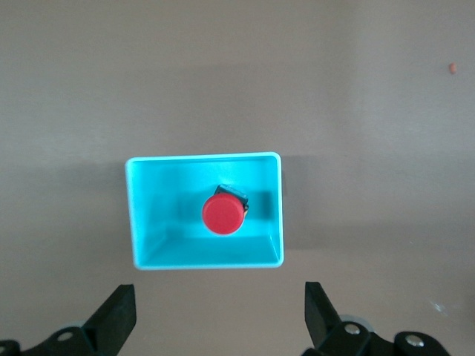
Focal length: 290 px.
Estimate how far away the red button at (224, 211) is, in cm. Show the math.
Physical size ~ 3.8 cm
Edges: (205, 202), (243, 221)
Apparent size = sqrt((243 - 205)**2 + (221 - 202)**2) = 42 px
Depth = focal length * physical size / apparent size = 290 * 3.8 / 42 = 26.2 cm
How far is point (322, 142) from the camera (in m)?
0.328
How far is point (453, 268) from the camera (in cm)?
34.1
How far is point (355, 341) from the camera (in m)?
0.098
